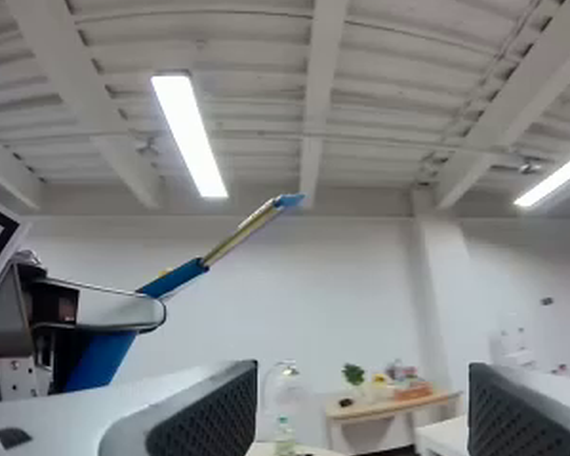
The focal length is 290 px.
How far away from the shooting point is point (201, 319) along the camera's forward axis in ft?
9.65

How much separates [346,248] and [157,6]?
2.70m

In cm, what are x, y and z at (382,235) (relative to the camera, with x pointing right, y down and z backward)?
(109.4, 9.4, -314.2)

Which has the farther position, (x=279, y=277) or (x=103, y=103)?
(x=279, y=277)

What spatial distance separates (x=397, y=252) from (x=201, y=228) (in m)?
2.20

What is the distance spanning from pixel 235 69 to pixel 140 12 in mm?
737

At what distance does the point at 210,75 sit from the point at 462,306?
3111 millimetres

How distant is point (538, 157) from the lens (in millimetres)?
2368

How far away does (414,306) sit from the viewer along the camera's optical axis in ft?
9.28

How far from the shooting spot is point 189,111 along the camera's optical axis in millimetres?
1521

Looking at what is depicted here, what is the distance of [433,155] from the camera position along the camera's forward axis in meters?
2.70

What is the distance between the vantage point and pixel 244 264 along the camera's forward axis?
3114mm

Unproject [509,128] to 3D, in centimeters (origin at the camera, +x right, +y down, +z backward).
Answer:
(175.6, -80.0, -176.2)

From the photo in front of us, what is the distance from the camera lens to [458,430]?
40.49 inches

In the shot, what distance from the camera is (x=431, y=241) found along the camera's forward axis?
285.8cm

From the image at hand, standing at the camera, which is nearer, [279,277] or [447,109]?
[447,109]

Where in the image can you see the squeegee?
(199, 266)

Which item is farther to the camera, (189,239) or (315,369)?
(189,239)
